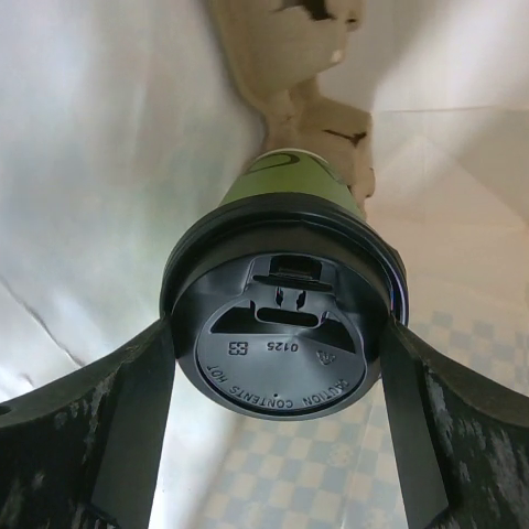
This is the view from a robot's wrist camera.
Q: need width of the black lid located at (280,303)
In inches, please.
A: Looks like 3 inches.
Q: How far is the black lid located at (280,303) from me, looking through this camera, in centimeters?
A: 13 centimeters or so.
